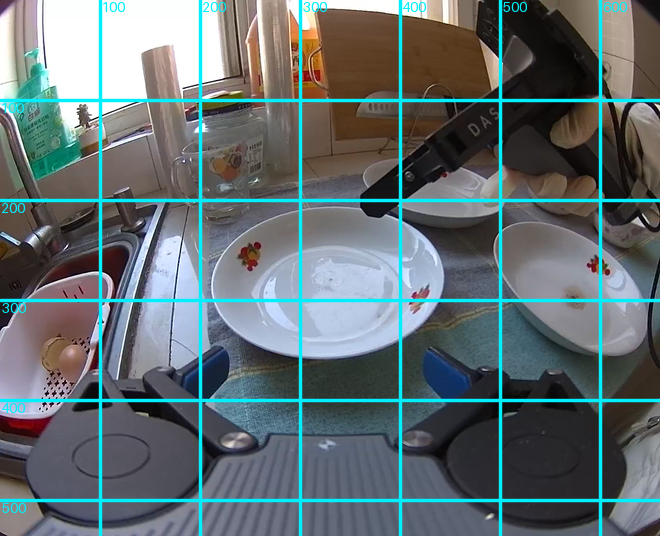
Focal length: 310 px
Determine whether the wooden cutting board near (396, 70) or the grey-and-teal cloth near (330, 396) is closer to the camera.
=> Should be the grey-and-teal cloth.
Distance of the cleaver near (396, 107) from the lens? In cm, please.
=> About 43.8 cm from the camera.
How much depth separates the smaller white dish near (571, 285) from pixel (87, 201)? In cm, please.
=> Close to 19.9 cm.
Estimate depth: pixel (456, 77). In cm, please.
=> About 45.1 cm from the camera.
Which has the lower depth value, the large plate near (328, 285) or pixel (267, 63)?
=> Closer: the large plate near (328, 285)
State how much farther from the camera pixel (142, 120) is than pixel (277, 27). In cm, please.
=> It's 15.5 cm deeper.
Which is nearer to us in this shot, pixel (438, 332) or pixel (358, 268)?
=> Pixel (438, 332) is nearer.
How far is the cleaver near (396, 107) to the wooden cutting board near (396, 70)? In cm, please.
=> ~7.4 cm
